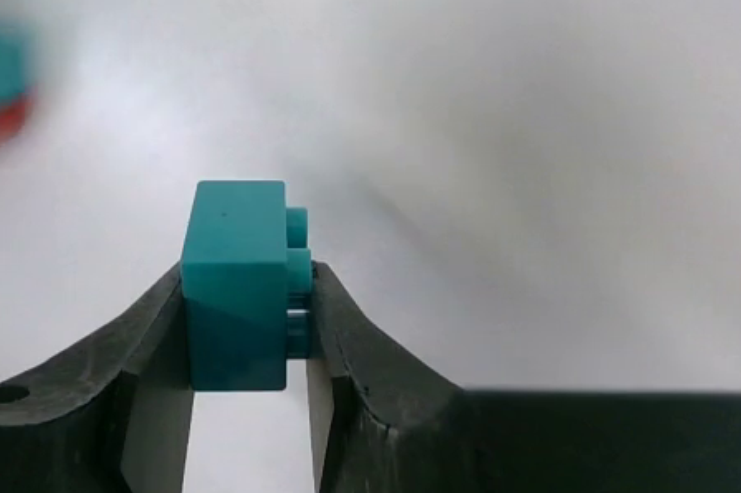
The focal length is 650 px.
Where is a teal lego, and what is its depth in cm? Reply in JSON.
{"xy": [247, 255], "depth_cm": 11.5}
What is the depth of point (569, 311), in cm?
19.4
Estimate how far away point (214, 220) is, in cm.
12.6
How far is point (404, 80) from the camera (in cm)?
17.8
